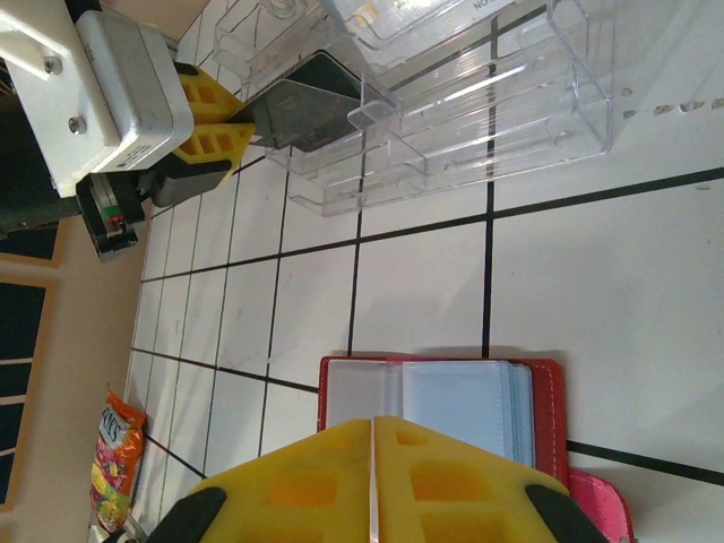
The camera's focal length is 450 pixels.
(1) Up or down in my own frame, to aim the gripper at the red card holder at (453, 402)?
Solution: Move the gripper down.
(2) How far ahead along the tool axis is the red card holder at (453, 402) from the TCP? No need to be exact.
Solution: 4 inches more.
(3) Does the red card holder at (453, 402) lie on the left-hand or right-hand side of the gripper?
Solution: The red card holder at (453, 402)? right.
